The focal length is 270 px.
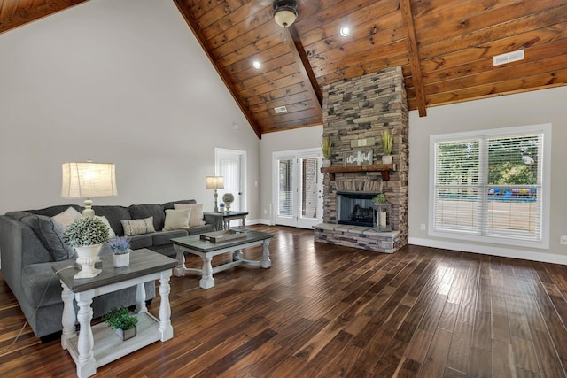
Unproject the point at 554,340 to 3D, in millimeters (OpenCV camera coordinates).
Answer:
(2098, 1174, 2076)

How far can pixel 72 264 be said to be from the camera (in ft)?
7.04

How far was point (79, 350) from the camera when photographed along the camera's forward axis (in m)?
1.69

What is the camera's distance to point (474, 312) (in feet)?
8.32

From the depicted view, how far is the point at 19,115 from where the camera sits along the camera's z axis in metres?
3.81

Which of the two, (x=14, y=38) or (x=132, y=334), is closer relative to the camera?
(x=132, y=334)

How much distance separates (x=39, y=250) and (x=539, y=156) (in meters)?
6.42

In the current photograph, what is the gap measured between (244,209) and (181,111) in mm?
2963

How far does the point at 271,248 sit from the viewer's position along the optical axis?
194 inches

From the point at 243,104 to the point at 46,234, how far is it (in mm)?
5344

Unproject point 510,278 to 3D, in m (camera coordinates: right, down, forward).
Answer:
(2.88, 1.14, 3.40)

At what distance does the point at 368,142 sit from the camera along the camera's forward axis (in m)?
5.15

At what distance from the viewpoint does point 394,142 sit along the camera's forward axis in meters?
4.85

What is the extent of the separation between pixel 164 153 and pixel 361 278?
4406 millimetres

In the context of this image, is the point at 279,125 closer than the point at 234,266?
No

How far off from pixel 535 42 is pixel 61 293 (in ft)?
19.9

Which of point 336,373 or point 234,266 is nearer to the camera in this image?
point 336,373

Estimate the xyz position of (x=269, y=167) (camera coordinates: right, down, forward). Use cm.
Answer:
(-38, -59, 749)

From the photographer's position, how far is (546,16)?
3400mm

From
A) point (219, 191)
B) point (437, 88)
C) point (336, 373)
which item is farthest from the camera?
point (219, 191)

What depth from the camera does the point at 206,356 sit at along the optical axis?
6.22 feet

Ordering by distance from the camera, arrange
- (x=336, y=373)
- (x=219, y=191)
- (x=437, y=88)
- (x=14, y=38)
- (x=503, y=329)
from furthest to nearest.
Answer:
(x=219, y=191) → (x=437, y=88) → (x=14, y=38) → (x=503, y=329) → (x=336, y=373)

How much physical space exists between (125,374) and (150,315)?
0.62 m
